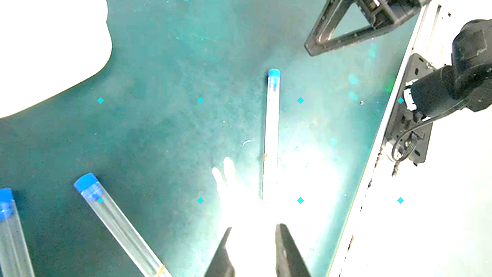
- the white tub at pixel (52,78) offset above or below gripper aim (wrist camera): 3.1 cm up.
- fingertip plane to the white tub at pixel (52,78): 12.2 cm.
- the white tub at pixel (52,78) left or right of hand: Left.
